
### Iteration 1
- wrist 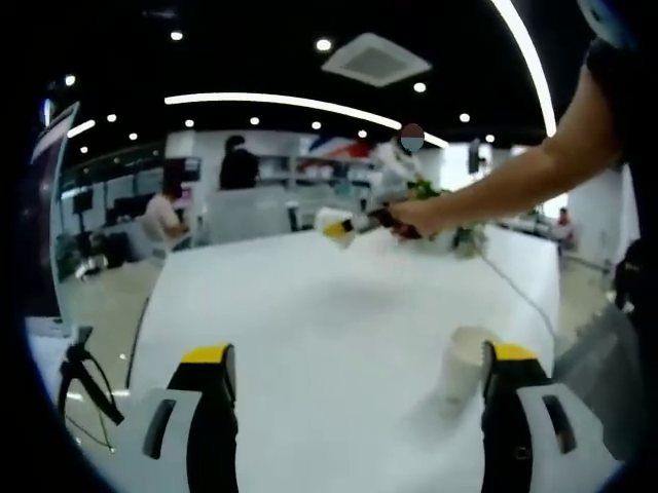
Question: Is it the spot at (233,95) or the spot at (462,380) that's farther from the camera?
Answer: the spot at (233,95)

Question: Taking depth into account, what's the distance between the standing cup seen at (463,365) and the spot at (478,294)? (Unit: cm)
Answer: 42 cm

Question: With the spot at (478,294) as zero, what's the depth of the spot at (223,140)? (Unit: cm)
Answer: 341 cm


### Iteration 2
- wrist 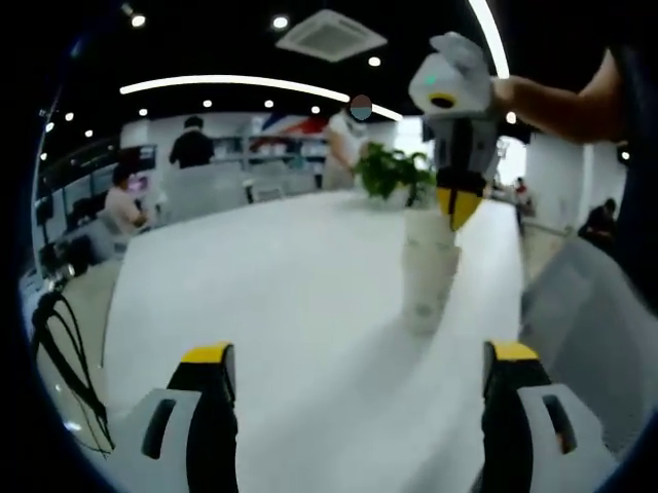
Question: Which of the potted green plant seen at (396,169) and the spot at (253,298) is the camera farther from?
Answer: the potted green plant seen at (396,169)

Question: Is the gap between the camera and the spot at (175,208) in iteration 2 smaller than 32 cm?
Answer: no

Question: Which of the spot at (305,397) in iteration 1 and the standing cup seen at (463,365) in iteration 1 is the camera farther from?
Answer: the spot at (305,397) in iteration 1

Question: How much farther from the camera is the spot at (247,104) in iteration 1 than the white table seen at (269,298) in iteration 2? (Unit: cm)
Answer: 338 cm

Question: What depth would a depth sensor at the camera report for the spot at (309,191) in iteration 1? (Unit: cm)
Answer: 323 cm

